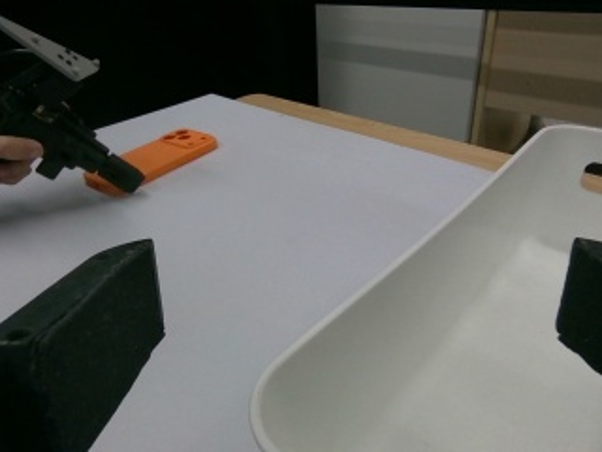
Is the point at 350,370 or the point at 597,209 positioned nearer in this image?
the point at 350,370

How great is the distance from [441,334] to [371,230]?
0.432 feet

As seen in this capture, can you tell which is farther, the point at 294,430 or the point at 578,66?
the point at 578,66

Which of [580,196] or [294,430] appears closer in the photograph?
[294,430]

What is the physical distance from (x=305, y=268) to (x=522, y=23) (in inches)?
51.65

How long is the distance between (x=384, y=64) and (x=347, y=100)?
0.257 m

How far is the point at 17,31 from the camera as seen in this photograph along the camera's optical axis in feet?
1.111

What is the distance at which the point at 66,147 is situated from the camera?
1.250ft

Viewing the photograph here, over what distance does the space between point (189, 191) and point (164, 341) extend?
205 millimetres

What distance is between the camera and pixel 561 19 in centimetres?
114.6

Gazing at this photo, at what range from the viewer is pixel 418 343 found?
209mm

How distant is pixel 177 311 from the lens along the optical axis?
0.941 feet

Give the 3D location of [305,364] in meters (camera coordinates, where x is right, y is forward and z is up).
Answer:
(0.002, 0.137, -0.046)

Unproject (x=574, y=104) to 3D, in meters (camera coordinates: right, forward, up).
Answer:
(0.848, 1.216, 0.376)

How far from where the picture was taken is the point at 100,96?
1.107 metres

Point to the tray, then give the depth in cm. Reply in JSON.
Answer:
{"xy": [488, 311], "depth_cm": 25.5}

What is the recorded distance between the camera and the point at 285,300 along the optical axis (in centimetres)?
28.6

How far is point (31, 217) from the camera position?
417 millimetres

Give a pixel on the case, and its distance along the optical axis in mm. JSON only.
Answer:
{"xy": [162, 149], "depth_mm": 507}
